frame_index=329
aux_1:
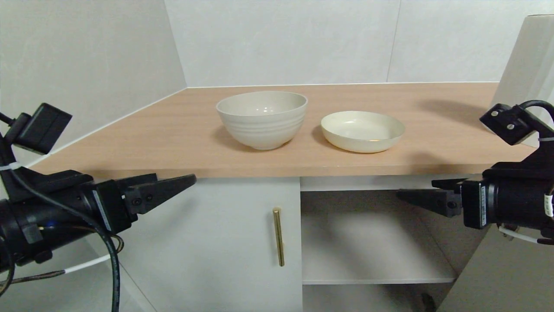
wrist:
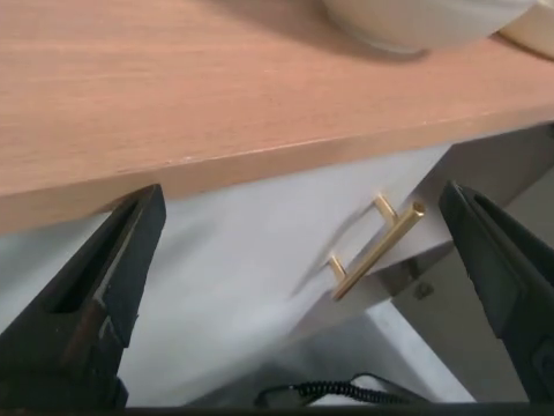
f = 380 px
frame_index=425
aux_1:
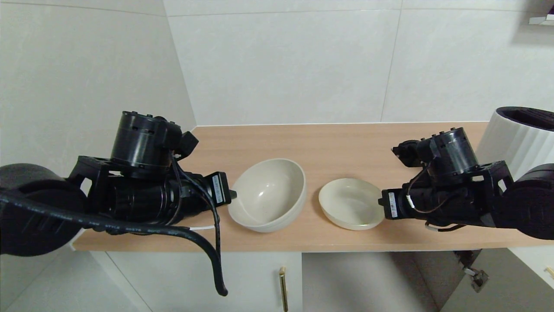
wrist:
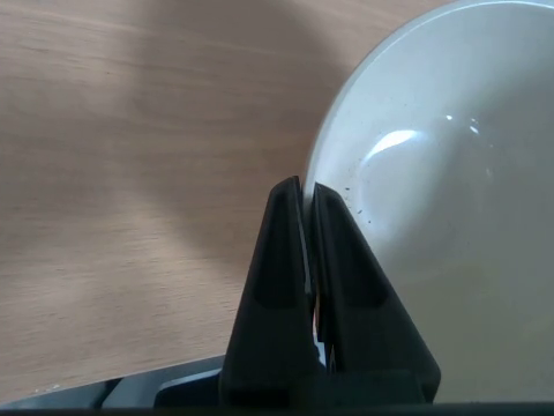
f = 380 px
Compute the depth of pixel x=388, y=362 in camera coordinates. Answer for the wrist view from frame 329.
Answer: I'd estimate 972 mm.
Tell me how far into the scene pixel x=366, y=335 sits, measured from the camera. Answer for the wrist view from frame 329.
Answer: Roughly 994 mm from the viewpoint.
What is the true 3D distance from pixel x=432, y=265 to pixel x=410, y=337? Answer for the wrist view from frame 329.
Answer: I get 344 mm.
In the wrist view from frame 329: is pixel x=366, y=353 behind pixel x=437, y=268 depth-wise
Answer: yes
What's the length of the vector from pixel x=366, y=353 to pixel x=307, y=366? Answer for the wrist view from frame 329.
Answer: Roughly 172 mm in a straight line.
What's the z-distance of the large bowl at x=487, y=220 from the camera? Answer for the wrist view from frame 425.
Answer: That's 182 mm.
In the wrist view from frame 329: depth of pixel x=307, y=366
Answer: Depth: 902 mm.
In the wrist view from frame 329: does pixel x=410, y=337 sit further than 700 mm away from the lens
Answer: yes
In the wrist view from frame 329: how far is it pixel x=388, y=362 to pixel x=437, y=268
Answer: I get 342 mm.
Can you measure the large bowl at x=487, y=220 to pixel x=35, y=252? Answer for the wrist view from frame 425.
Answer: Around 198 mm, point to point.
